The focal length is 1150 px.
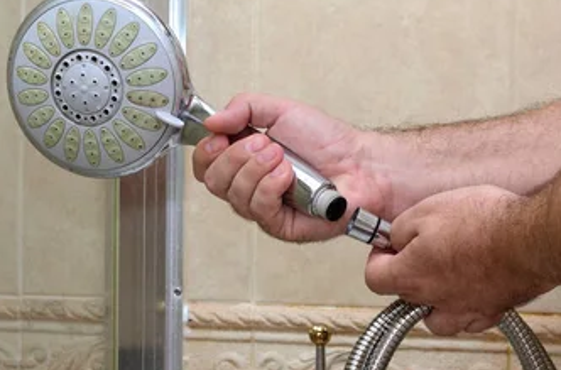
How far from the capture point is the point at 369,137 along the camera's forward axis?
1016 mm

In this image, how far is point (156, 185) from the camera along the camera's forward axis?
3.84 ft

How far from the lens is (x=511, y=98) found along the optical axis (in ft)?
3.77

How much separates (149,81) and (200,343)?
0.45 m

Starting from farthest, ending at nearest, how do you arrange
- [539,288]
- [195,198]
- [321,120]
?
1. [195,198]
2. [321,120]
3. [539,288]

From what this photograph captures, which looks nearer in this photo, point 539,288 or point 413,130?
point 539,288

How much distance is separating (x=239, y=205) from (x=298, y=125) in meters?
0.12

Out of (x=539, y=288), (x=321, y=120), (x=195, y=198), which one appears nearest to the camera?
(x=539, y=288)

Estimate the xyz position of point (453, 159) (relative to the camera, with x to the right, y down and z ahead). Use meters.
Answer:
(0.15, -0.02, 1.00)

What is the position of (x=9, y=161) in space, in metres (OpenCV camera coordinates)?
(-0.19, -0.02, 0.81)

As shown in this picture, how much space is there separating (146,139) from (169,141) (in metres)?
0.02

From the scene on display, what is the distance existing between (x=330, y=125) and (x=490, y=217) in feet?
0.85

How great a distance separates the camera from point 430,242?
82 centimetres

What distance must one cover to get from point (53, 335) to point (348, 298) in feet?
1.22

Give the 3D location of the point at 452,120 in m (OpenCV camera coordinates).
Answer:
(0.17, -0.06, 1.15)

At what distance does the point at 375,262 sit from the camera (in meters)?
0.87

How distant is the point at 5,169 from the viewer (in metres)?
0.81

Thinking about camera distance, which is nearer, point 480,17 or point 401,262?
point 401,262

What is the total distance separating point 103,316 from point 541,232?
473 mm

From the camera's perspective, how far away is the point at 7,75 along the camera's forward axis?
2.58ft

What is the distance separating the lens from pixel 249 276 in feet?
3.88

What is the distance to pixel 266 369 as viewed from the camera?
1.17 meters

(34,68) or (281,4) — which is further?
(281,4)
